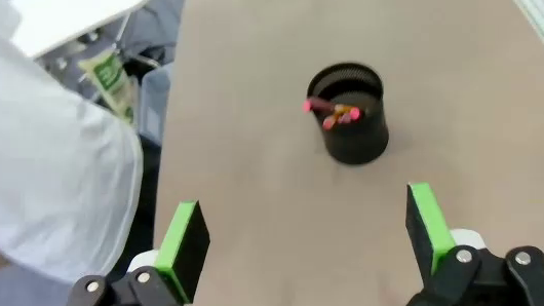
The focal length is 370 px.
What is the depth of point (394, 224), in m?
0.391
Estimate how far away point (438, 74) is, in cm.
49.2
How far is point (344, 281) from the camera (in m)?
0.368
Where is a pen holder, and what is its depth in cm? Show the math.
Pixel: (351, 84)
Edges: (336, 65), (368, 161)
Apparent span = sqrt((368 - 336)^2 + (161 - 65)^2) = 101 px
Real span: about 12.1 cm
Distance = focal length * real span / apparent span = 370 * 12.1 / 101 = 44.3 cm
